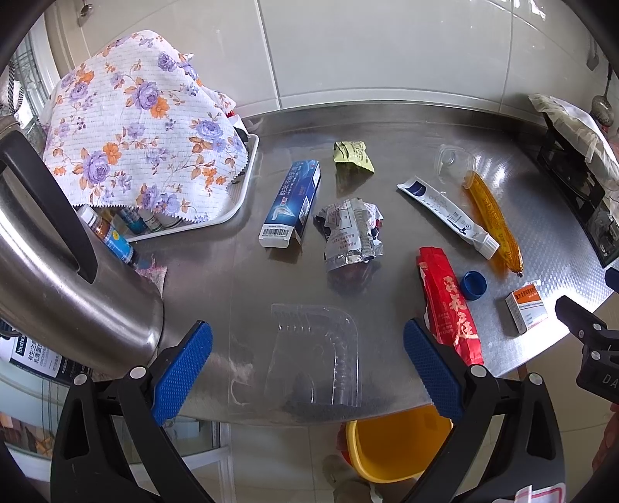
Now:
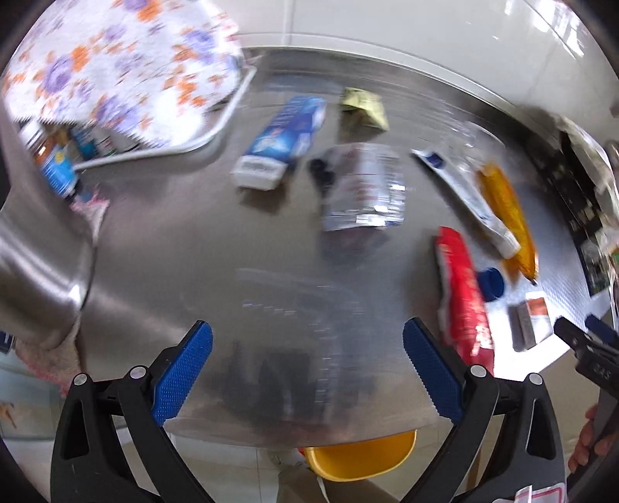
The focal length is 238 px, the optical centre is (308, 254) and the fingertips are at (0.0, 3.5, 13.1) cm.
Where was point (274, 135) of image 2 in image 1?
[283, 203]
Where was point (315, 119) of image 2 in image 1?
[314, 178]
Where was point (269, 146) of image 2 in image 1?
[281, 213]
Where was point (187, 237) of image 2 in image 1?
[231, 288]
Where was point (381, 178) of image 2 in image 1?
[355, 229]
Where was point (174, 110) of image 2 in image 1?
[204, 192]
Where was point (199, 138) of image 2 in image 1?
[229, 212]
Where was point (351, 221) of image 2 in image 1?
[343, 261]
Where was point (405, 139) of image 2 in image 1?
[391, 175]
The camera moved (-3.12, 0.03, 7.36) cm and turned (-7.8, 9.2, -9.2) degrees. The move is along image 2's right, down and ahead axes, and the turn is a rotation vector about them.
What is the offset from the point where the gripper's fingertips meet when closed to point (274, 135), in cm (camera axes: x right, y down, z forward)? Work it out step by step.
Match in image 1: (283, 203)
Lens distortion: too large to triangulate
Estimated depth ~ 20.0 cm
Right of the camera ~ -3.1 cm
Down from the camera ~ -11.1 cm
From the fingertips = (right, down, depth) - fingertips = (-3.1, -11.1, 20.0) - (0.0, 3.5, 13.1) = (-3.1, -14.6, 6.9) cm
Between the fingers? no
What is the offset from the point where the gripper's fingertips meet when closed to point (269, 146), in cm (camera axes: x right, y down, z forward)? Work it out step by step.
Match in image 1: (281, 213)
Lens distortion: too large to triangulate
Estimated depth ~ 19.2 cm
Right of the camera ~ -3.4 cm
Down from the camera ~ -9.5 cm
From the fingertips = (right, down, depth) - fingertips = (-3.4, -9.5, 19.2) - (0.0, 3.5, 13.1) = (-3.4, -13.0, 6.1) cm
Between the fingers? no
